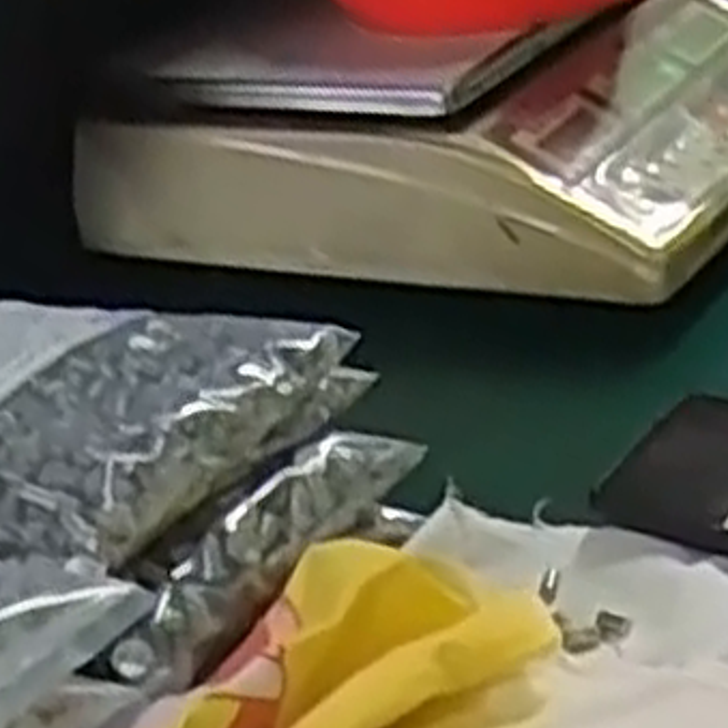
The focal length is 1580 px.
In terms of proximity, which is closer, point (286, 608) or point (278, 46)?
point (286, 608)

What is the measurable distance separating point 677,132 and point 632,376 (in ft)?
0.379

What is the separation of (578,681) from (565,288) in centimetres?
25.4

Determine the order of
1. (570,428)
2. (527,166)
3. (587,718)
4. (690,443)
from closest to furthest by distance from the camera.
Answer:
(587,718) → (690,443) → (527,166) → (570,428)

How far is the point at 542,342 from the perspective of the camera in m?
0.723

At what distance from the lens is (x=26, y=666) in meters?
0.388

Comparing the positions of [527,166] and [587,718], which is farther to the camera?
[527,166]

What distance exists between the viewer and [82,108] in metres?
0.785

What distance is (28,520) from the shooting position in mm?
443

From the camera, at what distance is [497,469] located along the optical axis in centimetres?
77.6

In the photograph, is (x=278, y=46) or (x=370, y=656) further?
(x=278, y=46)

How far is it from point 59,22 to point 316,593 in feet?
1.264

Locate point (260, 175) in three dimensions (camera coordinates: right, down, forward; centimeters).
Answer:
(-4.7, -8.7, 74.9)

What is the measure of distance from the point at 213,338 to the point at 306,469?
0.050 meters

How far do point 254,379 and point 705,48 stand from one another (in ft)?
1.334

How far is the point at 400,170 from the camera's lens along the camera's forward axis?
70.1 cm

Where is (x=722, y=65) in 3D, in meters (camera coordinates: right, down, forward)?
(0.179, -0.150, 0.783)

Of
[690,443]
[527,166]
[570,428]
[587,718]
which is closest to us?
[587,718]

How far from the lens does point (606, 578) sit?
1.679ft

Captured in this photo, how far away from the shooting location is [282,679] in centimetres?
43.9

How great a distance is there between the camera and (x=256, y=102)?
2.398ft

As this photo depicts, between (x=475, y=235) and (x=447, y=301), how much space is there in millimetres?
45

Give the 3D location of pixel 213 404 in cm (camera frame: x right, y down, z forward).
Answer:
(-4.4, 1.2, 47.9)
